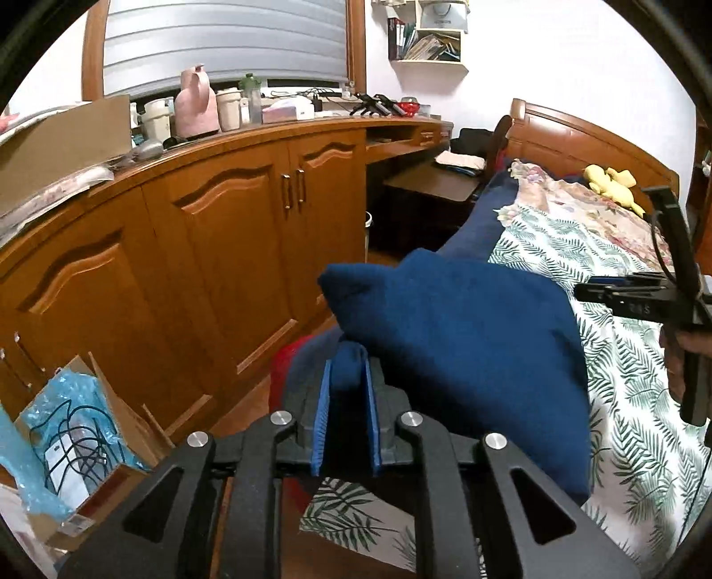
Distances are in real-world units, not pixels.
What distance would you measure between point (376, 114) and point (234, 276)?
3.466 ft

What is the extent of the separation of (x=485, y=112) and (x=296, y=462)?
2080 millimetres

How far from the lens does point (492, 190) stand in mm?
923

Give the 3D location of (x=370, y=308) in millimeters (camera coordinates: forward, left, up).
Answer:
(132, -10, -4)

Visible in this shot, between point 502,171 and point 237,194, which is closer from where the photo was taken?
point 237,194

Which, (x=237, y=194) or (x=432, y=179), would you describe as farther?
(x=432, y=179)

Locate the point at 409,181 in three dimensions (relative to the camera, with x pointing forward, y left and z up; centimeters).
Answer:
(116.2, -27.7, 54.4)

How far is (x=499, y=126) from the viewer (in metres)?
0.87

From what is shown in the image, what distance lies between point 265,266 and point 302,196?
21.1cm

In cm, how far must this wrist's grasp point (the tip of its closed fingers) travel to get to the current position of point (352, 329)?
2.1

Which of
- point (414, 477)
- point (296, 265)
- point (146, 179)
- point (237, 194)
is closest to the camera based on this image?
point (414, 477)

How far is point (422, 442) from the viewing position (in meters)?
0.07

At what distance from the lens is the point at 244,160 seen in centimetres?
49.8

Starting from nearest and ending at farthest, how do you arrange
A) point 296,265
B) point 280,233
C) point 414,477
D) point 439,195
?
1. point 414,477
2. point 280,233
3. point 296,265
4. point 439,195

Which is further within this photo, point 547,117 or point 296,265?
point 547,117

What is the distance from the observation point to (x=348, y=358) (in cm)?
11.9

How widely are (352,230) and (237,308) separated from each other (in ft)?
1.67

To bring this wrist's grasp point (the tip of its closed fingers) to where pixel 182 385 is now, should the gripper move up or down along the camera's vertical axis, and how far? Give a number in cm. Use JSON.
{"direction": "down", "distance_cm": 18.1}

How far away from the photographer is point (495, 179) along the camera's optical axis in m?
1.00

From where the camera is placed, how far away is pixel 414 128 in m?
1.14

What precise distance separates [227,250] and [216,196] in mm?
129

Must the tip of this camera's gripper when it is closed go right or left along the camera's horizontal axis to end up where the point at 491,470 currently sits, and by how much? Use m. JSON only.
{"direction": "right", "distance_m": 0.037}

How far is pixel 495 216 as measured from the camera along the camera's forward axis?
2.269 feet

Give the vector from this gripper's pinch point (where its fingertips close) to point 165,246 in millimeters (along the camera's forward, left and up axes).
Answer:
(302, 349, 136)

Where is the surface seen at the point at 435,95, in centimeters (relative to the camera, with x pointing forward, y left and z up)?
(147.9, -61.3, 144.5)

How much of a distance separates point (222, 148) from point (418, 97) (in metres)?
1.78

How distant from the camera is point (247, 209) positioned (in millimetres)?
566
